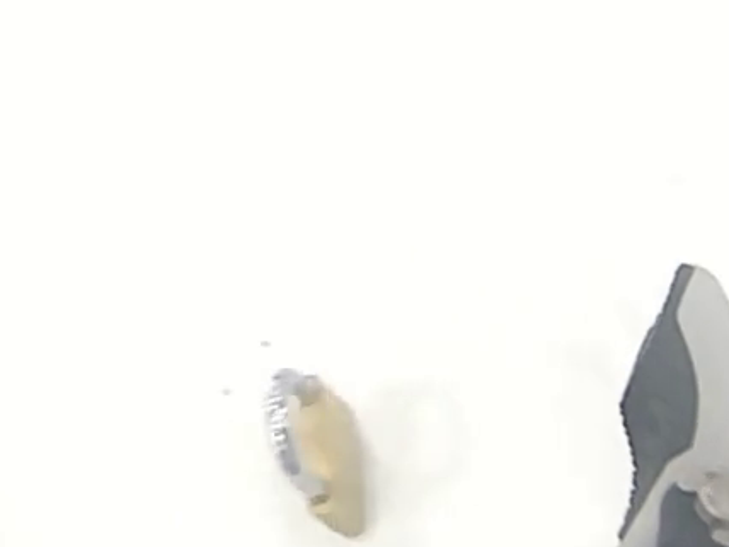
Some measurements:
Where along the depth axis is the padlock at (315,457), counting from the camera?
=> The depth is 25 centimetres.
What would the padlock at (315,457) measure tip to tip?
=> It comes to about 6 centimetres.
